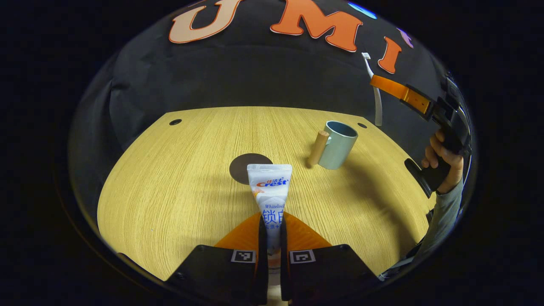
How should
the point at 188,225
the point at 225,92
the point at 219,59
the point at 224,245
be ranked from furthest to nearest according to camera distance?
the point at 225,92
the point at 219,59
the point at 188,225
the point at 224,245

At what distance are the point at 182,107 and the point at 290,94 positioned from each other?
592 mm

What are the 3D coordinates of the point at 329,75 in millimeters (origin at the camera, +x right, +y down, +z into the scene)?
(293, -466, 533)

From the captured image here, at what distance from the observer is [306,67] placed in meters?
0.501

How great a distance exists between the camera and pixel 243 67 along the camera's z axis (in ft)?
1.568

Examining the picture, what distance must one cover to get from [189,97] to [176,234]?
2.266 feet

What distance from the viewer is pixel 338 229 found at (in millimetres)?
190

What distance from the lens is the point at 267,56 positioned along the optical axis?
0.445 m

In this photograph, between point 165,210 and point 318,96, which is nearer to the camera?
point 165,210

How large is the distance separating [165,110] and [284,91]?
2.252 feet

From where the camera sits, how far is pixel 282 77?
1.799 ft

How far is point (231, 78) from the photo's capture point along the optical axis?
51.9 cm

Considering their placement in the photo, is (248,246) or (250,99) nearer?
(248,246)

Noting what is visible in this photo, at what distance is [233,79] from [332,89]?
0.520 metres

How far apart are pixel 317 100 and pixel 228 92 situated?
47.4 cm

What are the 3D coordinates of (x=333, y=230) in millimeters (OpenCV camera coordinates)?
(108, 150, 188)

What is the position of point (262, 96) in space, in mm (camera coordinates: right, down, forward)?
(-51, -339, 625)

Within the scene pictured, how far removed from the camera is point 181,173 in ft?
0.847

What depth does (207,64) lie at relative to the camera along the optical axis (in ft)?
1.395

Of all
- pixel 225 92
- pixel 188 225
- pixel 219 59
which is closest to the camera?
pixel 188 225

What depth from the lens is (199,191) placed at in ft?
0.757

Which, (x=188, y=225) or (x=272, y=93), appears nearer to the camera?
(x=188, y=225)

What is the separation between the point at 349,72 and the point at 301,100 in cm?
35.2
